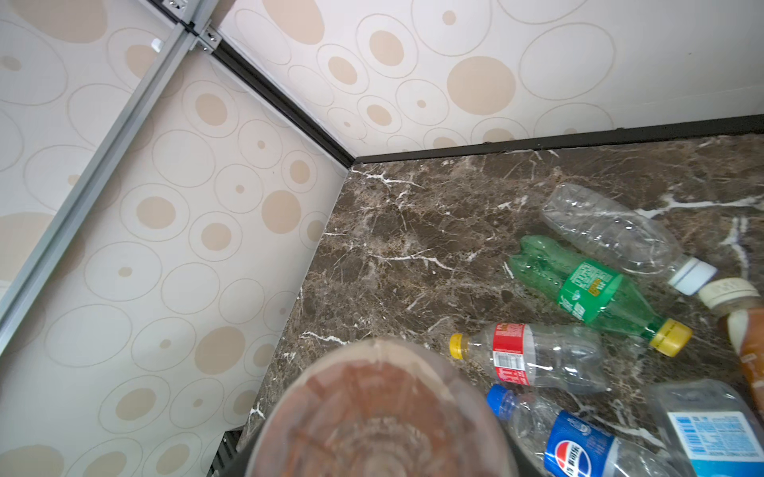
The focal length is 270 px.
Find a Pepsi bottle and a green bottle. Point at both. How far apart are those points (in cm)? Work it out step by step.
Pepsi bottle: pixel (561, 443), depth: about 24.6 cm
Green bottle: pixel (590, 290), depth: about 26.9 cm
Offset in the image plane: about 13.5 cm
Depth offset = 26.9 - 24.6 = 2.3 cm
Distance = sqrt(offset in the image plane^2 + depth offset^2) = sqrt(13.5^2 + 2.3^2) = 13.7 cm
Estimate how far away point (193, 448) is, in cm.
60.4
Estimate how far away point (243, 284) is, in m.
0.643
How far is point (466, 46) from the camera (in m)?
0.371
